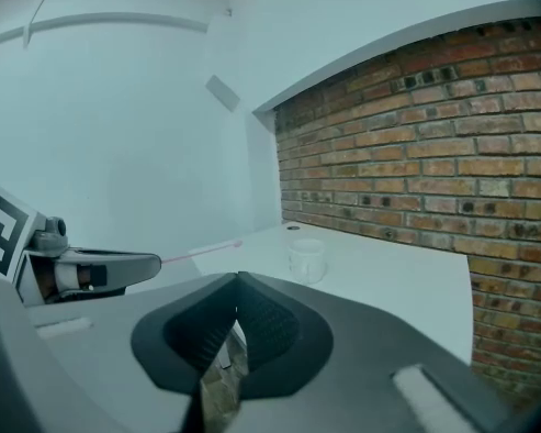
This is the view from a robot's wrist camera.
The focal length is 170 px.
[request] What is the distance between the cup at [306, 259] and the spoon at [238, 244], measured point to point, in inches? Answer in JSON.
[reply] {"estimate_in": 14.5}
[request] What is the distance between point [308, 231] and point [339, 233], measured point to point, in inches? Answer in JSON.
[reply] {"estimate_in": 5.5}
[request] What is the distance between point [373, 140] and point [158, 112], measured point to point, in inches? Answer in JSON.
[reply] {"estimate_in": 39.4}
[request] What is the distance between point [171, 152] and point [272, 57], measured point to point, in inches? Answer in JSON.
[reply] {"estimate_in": 27.6}
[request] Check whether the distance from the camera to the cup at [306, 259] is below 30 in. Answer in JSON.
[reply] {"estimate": true}
